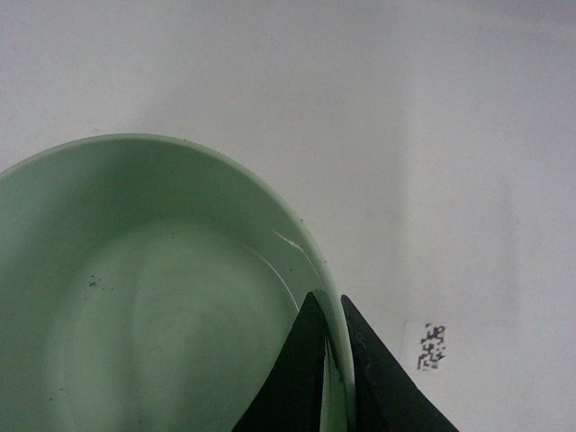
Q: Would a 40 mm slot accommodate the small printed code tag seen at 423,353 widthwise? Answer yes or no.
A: yes
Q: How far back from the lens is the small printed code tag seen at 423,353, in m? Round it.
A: About 0.14 m from the camera.
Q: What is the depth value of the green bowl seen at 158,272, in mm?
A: About 125 mm.
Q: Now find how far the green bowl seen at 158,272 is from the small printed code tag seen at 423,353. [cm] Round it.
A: Around 11 cm.
